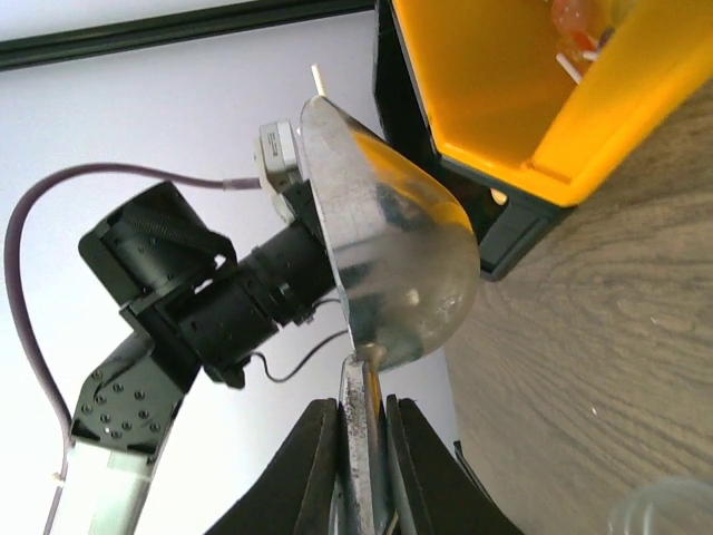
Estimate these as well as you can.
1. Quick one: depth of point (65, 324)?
Approx. 65.0 centimetres
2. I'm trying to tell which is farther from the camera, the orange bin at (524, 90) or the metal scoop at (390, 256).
The orange bin
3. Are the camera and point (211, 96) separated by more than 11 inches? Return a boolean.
True
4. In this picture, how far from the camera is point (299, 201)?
Approx. 28.9 centimetres
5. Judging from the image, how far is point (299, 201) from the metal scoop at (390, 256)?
Approx. 19.9 centimetres
